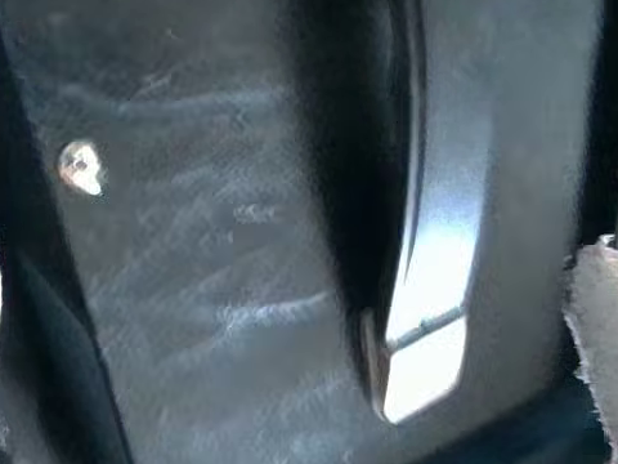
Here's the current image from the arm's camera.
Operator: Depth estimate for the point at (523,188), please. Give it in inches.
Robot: 9.7 inches
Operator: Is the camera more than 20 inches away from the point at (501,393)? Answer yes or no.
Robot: no
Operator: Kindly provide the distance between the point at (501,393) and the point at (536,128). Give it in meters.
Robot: 0.083 meters
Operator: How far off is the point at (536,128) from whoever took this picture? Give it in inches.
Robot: 9.6 inches
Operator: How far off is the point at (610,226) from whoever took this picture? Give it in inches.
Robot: 10.9 inches
